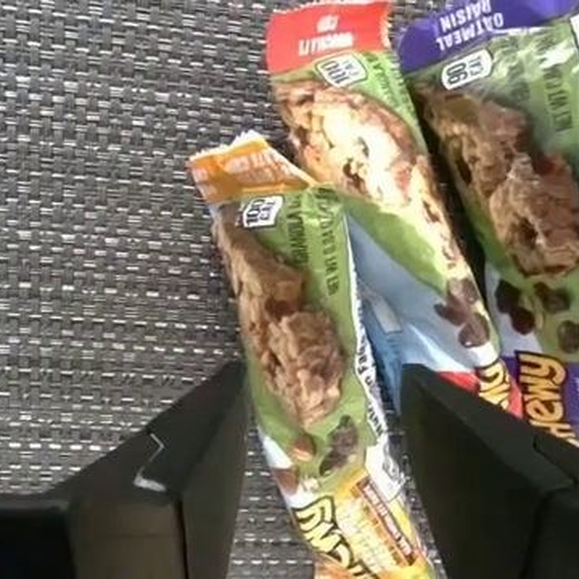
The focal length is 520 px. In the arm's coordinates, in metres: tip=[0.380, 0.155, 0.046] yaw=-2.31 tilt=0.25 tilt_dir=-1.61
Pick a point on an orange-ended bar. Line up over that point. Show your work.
Orange-ended bar: at (290, 306)
Where the gripper would land: (319, 376)
Offset right in the image ≈ -0.007 m
Offset up in the image ≈ 0.017 m
Image right, in the arm's axes = (cos(yaw), sin(yaw)) = (cos(-2.31), sin(-2.31)) = (-0.674, -0.739)
Image up, in the arm's axes = (-sin(yaw), cos(yaw)) = (0.739, -0.674)
Move = offset right * image right + offset up * image up = -0.007 * (-0.674, -0.739) + 0.017 * (0.739, -0.674) = (0.017, -0.006) m
New position = tip + move = (0.380, 0.155) + (0.017, -0.006) = (0.397, 0.149) m
Length of the move = sqrt(0.017^2 + (-0.006)^2) = 0.018 m
Lined up before moving (within 0.02 m)? 0.018 < 0.02, so yes
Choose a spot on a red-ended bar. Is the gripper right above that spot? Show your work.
Red-ended bar: at (362, 129)
Where the gripper would land: (319, 376)
Offset right in the image ≈ 0.009 m
Offset up in the image ≈ 0.053 m
Image right, in the arm's axes = (cos(yaw), sin(yaw)) = (cos(-2.31), sin(-2.31)) = (-0.674, -0.739)
Image up, in the arm's axes = (-sin(yaw), cos(yaw)) = (0.739, -0.674)
Move = offset right * image right + offset up * image up = 0.009 * (-0.674, -0.739) + 0.053 * (0.739, -0.674) = (0.033, -0.042) m
New position = tip + move = (0.380, 0.155) + (0.033, -0.042) = (0.413, 0.113) m
Length of the move = sqrt(0.033^2 + (-0.042)^2) = 0.053 m
Lined up (within 0.02 m)? 0.053 >= 0.02, so no
